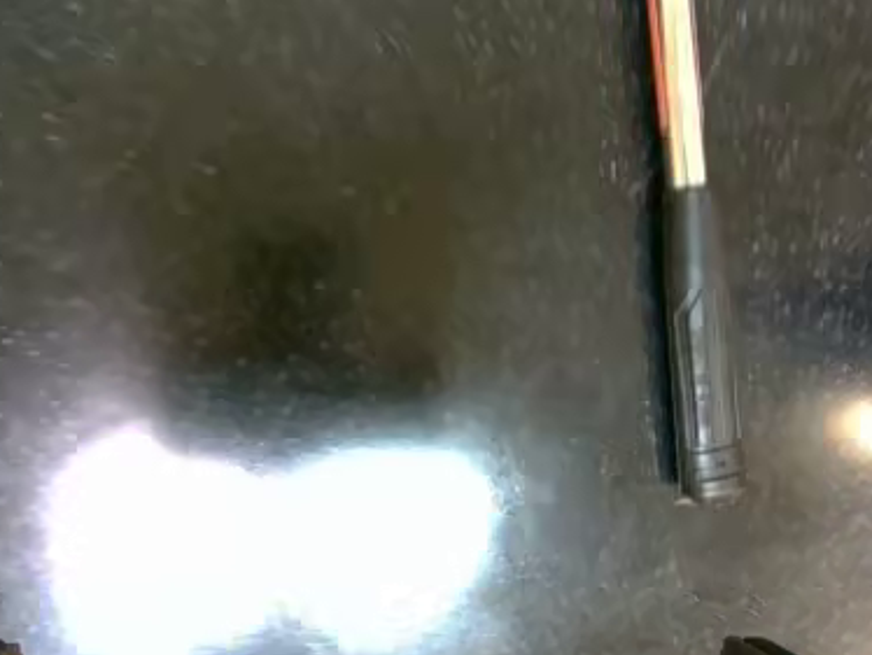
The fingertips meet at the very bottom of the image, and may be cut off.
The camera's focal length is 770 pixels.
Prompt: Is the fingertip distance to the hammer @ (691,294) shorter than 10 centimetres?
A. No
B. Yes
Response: A. No

